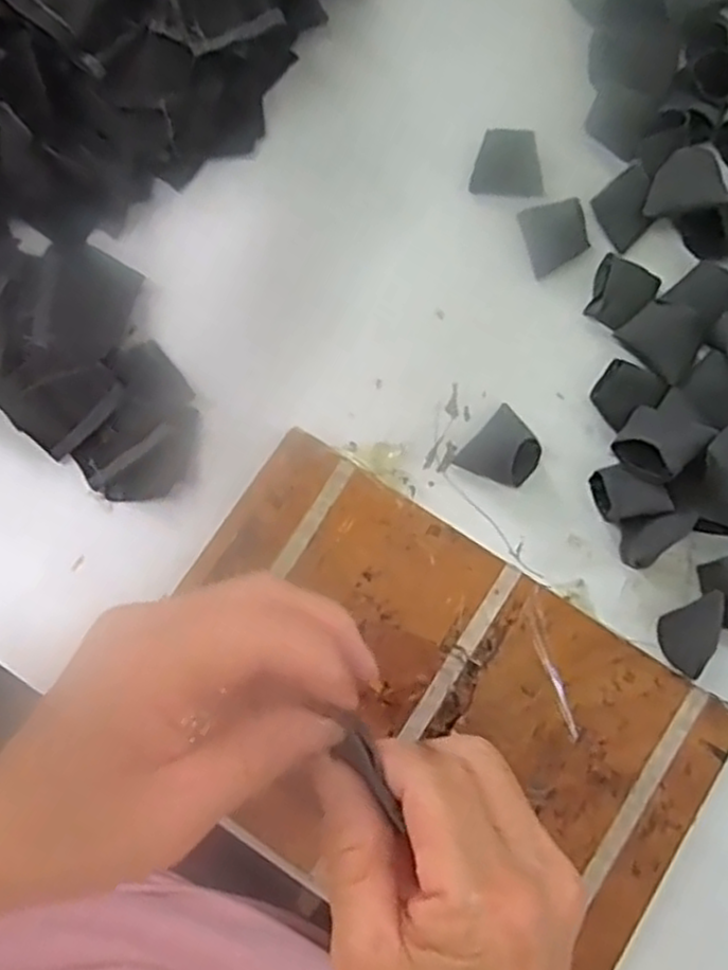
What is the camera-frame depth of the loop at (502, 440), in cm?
41.6
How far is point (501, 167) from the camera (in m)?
0.452
